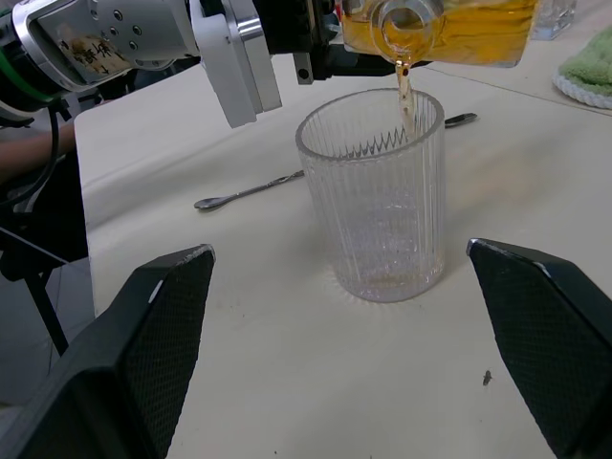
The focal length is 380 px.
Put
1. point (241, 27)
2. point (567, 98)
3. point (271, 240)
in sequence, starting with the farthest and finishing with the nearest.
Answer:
point (567, 98)
point (271, 240)
point (241, 27)

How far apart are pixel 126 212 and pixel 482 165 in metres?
0.303

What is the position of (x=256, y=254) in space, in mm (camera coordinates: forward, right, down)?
(261, -34, 20)

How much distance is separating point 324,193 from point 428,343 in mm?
90

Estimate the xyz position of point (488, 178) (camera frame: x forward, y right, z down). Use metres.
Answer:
(0.264, 0.127, -0.034)

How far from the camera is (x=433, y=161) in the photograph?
16.1 cm

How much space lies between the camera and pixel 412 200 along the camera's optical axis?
0.167 meters

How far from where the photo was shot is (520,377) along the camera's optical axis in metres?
0.082

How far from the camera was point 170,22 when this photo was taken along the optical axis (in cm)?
21.2

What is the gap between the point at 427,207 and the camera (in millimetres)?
174

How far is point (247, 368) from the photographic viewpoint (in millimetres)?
197

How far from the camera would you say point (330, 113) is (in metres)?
0.192

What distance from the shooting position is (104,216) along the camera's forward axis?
13.59 inches

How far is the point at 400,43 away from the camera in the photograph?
0.170 m

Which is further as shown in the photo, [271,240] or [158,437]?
[271,240]

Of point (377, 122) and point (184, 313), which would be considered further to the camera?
point (377, 122)

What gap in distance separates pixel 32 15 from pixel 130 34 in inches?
2.45

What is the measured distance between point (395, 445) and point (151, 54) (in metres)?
0.248

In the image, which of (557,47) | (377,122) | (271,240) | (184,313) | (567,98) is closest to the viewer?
(184,313)

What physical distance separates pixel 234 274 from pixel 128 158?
0.262 metres

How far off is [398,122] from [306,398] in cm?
14.6

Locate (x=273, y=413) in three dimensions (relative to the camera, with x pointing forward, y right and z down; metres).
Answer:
(0.175, -0.016, 0.087)

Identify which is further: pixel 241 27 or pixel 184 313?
pixel 241 27
